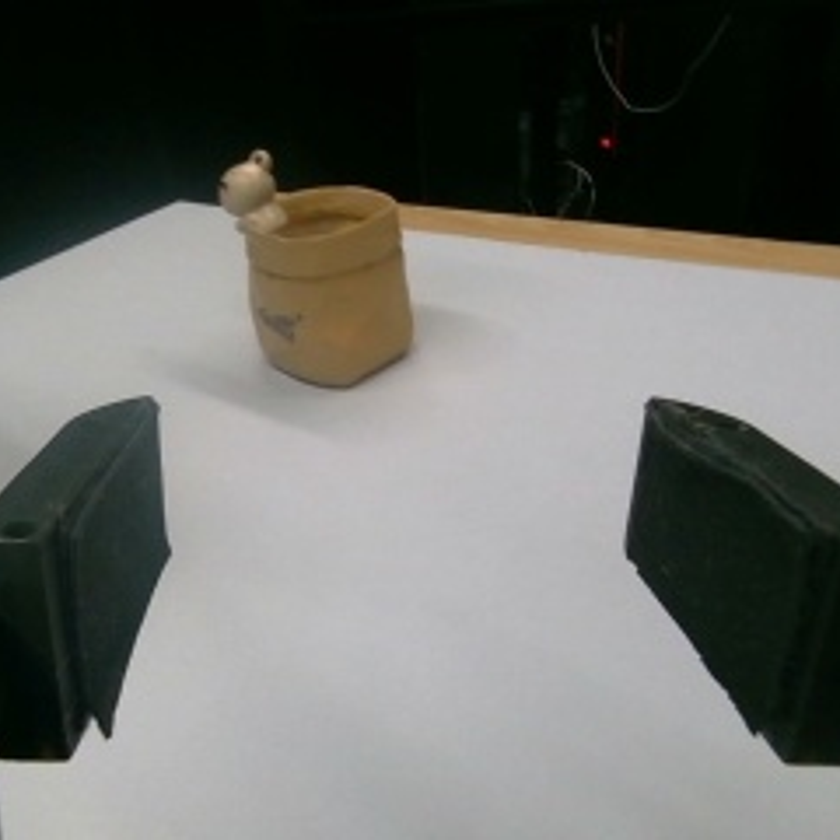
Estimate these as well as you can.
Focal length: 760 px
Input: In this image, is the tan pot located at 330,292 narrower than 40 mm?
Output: no
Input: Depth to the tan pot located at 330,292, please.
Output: The tan pot located at 330,292 sits about 34.0 cm away.
